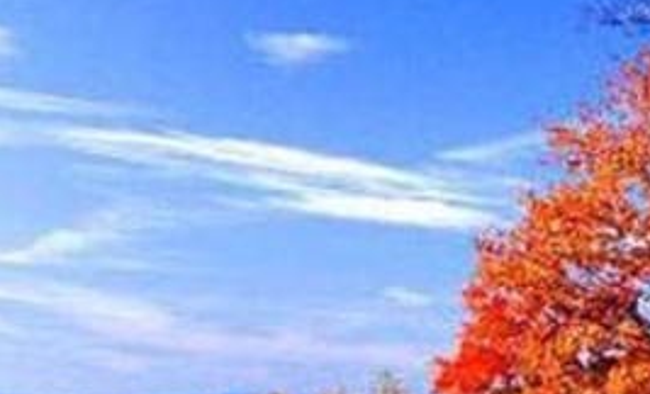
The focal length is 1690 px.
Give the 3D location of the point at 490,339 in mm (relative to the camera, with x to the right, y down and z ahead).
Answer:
(2285, 1981, 23662)

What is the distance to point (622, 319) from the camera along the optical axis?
2174 centimetres

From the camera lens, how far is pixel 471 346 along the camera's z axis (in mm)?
24118

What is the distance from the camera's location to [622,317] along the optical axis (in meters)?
21.7

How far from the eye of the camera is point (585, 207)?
21630 millimetres

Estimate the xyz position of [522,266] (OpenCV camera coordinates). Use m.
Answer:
(2.55, 0.91, 22.32)

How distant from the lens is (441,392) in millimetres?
25771

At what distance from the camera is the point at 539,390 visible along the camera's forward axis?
23692mm

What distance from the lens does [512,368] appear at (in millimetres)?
23750

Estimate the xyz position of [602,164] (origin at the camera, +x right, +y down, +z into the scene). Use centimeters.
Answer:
(347, -40, 2171)

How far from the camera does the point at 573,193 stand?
71.4ft

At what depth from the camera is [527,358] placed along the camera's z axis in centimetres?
2318
